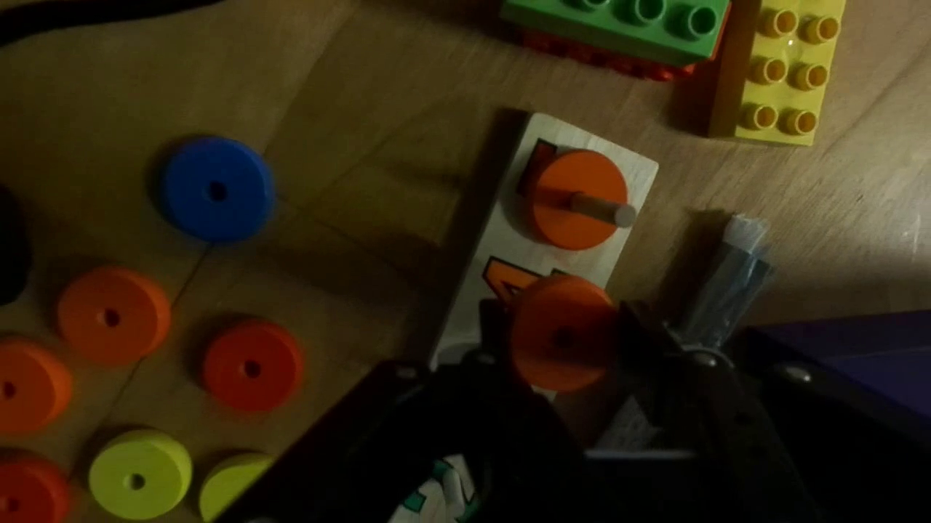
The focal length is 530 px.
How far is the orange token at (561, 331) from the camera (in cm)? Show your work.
Actual size ≈ 3.6 cm
Opposite edges: (554, 390), (568, 275)
Size in the image = √((568 - 554)² + (390 - 275)²) = 116 px
Distance from the camera = focal length · actual size / size in the image = 530 · 3.6 / 116 = 16.4 cm
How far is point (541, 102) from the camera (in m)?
0.208
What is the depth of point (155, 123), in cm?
19.6
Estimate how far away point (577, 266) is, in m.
0.215
